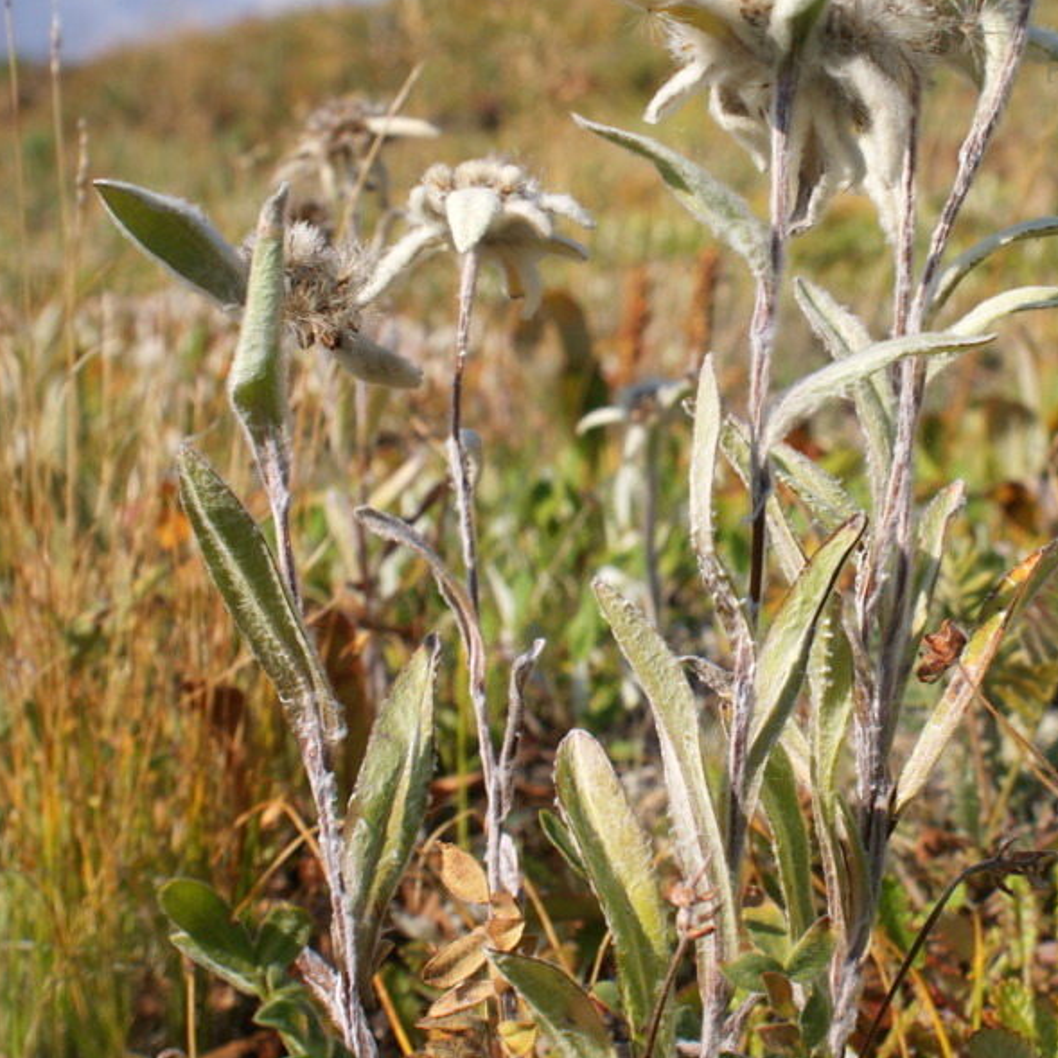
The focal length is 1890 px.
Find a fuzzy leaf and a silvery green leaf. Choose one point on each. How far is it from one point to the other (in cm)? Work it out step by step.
Fuzzy leaf: pixel (624, 909), depth ≈ 20.0 cm
Silvery green leaf: pixel (676, 755), depth ≈ 19.5 cm
Offset in the image plane ≈ 1.8 cm
Depth offset = 20.0 − 19.5 = 0.5 cm
Total distance = √(offset in the image plane² + depth offset²) = √(1.8² + 0.5²) = 1.9 cm
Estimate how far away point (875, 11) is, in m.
0.19
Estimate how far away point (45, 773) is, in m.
0.30
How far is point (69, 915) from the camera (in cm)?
30.3
